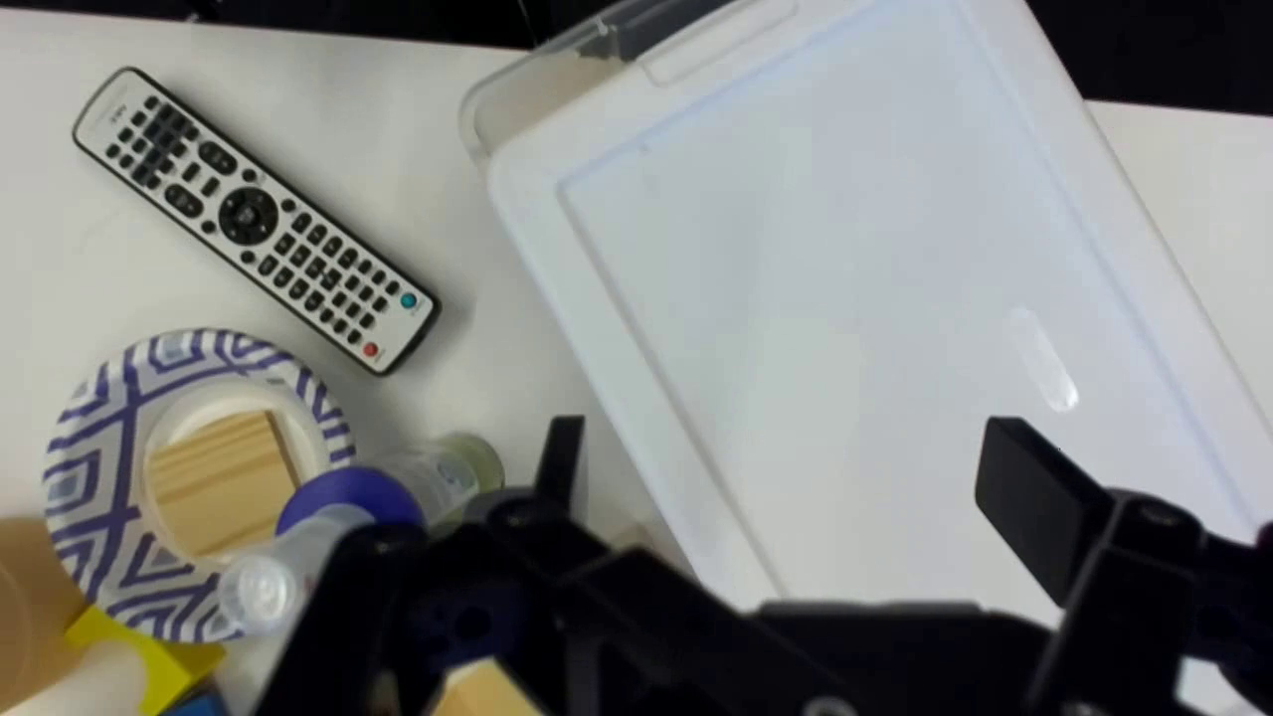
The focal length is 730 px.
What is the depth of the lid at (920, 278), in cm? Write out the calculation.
Actual size ≈ 19.7 cm
Edges: (623, 441), (1119, 170)
Size in pixels = sqrt((1119 - 623)^2 + (441 - 170)^2) = 565 px
Depth = focal length * actual size / size in pixels = 730 * 19.7 / 565 = 25.5 cm
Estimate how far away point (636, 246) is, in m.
0.258
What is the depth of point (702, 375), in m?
0.254
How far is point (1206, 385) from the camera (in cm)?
25.3
